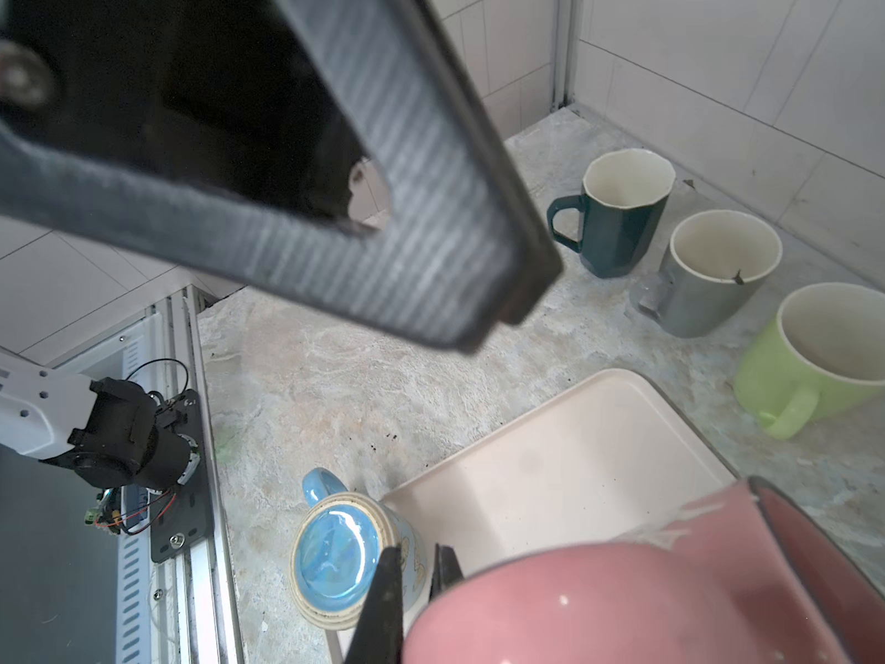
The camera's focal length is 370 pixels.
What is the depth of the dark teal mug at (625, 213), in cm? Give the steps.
Physical span ≈ 9.5 cm
Edges: (584, 174), (652, 238)
Span in pixels = √((652 − 584)² + (238 − 174)²) = 93 px
Depth = focal length × physical span / span in pixels = 370 × 9.5 / 93 = 37.8 cm
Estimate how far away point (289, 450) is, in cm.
44.9
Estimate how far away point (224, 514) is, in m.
0.43
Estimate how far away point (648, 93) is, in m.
0.54
